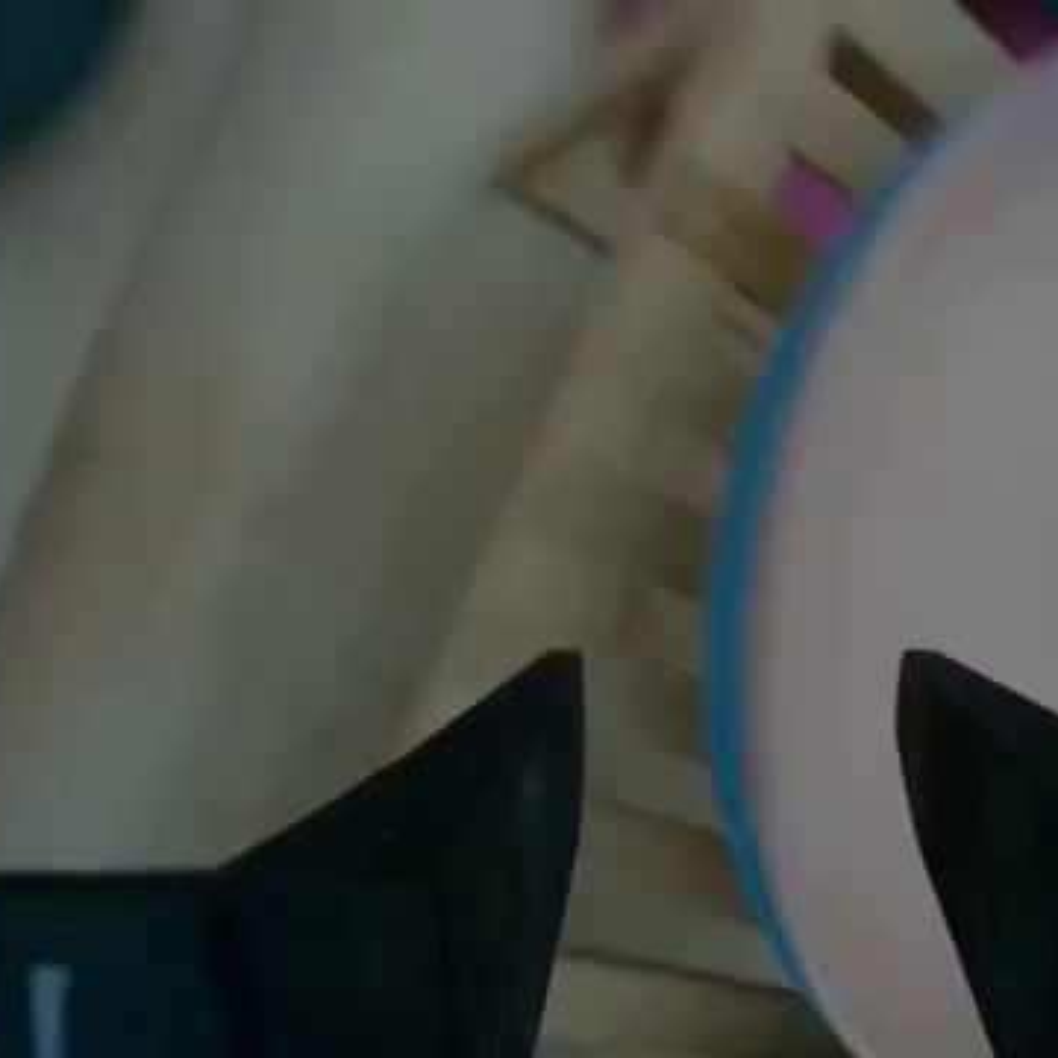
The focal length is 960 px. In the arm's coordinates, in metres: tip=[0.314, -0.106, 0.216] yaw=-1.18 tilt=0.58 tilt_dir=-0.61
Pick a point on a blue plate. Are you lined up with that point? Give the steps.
Blue plate: pixel (733, 633)
Spot straight below the gripper: (366, 570)
Gap right in the image ~ 0.011 m
Gap up in the image ~ 0.004 m
Image right, in the arm's axes = (cos(yaw), sin(yaw)) = (cos(-1.18), sin(-1.18)) = (0.381, -0.925)
Image up, in the arm's axes = (-sin(yaw), cos(yaw)) = (0.925, 0.381)
Move = gap right * image right + gap up * image up = 0.011 * (0.381, -0.925) + 0.004 * (0.925, 0.381) = (0.008, -0.009) m
Target = tip + move = (0.314, -0.106) + (0.008, -0.009) = (0.322, -0.115) m
Distance to move = sqrt(0.008**2 + (-0.009)**2) = 0.012 m
Lined up (within 0.02 m)? 0.012 < 0.02, so yes
